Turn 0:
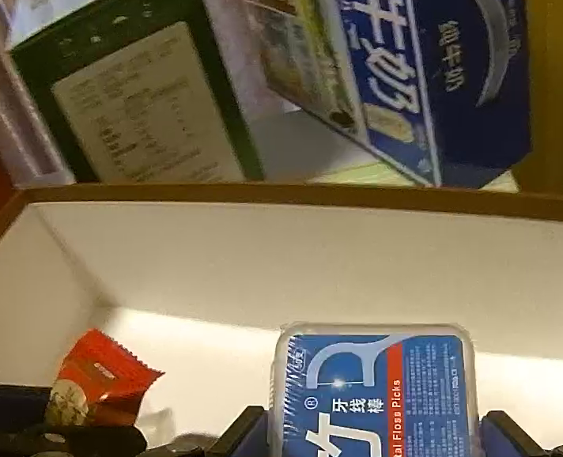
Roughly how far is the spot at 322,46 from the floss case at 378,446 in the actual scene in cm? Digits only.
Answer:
37.3
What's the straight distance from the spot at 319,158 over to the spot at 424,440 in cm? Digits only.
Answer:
38.4
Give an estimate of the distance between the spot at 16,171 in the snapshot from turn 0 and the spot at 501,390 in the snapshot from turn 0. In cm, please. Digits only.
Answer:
153.6
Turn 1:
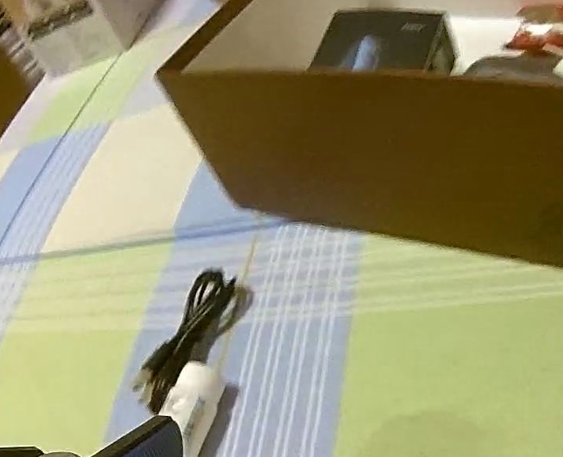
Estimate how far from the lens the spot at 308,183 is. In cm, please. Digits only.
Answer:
34.2
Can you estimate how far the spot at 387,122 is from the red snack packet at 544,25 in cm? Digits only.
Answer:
20.7
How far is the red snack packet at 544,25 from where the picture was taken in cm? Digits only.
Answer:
38.3
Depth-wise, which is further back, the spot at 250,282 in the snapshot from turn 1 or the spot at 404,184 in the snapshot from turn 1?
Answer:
spot at 250,282 in the snapshot from turn 1
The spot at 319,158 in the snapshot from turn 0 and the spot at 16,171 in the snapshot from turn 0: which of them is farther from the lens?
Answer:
spot at 16,171 in the snapshot from turn 0
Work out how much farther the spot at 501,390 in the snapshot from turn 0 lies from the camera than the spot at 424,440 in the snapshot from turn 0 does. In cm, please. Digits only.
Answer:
16.4
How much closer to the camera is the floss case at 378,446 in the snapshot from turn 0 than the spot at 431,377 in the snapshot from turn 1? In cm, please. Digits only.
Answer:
14.9
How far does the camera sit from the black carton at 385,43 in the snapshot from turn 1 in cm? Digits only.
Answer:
35.2
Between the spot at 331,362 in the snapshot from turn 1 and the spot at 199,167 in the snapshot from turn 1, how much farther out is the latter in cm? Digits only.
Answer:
16.7
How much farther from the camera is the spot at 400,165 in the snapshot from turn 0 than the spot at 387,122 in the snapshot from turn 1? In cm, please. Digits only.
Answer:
16.5
